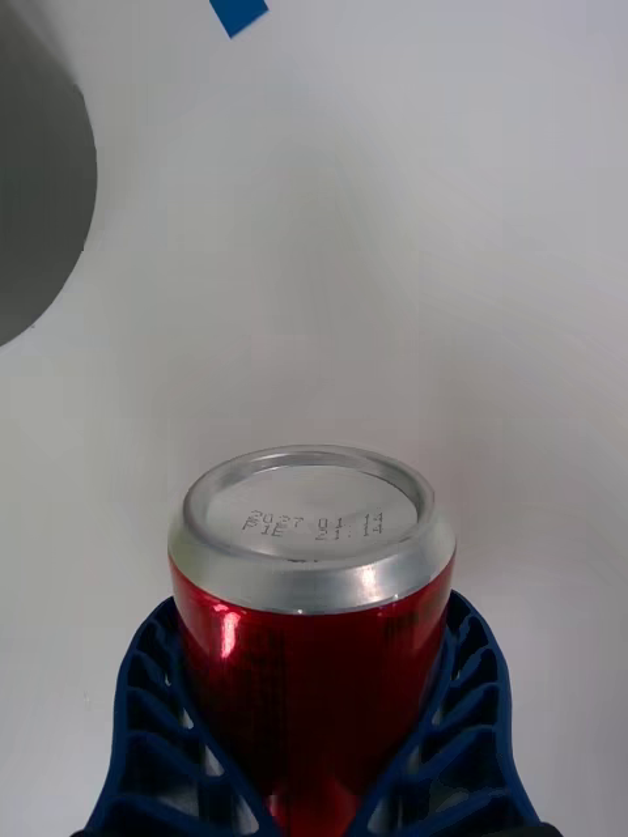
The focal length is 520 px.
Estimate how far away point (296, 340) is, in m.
0.199
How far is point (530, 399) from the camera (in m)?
0.179
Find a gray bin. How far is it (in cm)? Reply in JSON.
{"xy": [39, 211], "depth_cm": 19.3}
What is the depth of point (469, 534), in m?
0.183
